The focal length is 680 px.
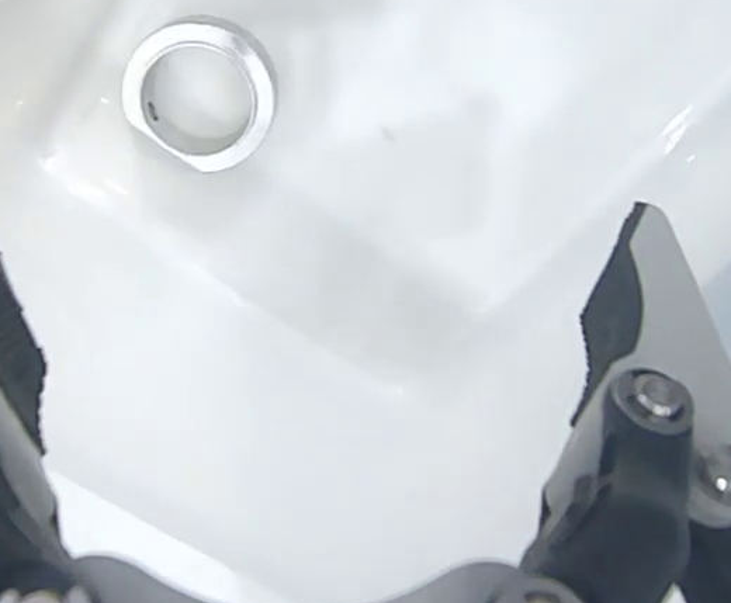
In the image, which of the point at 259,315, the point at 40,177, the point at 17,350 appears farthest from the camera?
the point at 259,315

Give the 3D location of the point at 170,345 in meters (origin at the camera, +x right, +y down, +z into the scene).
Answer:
(-0.078, 0.018, 0.270)

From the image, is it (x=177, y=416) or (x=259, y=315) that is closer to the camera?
(x=259, y=315)

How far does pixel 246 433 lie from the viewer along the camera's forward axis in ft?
0.971

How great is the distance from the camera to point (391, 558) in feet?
1.109

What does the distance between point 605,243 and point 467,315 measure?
0.057 m

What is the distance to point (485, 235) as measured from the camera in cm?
24.9

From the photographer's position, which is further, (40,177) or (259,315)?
(259,315)

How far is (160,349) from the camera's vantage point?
0.272 m

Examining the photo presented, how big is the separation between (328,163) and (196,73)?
0.180 feet

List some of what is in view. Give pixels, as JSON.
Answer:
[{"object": "small shiny metal ring", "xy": [198, 93]}]

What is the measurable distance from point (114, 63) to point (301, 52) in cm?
6.3

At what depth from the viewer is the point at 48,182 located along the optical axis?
0.230m

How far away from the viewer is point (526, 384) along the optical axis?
0.287 meters

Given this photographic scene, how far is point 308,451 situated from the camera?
0.303m

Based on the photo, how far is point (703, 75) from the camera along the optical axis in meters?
0.220

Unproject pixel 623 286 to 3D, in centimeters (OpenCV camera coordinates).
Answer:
(4.2, -0.3, 11.6)
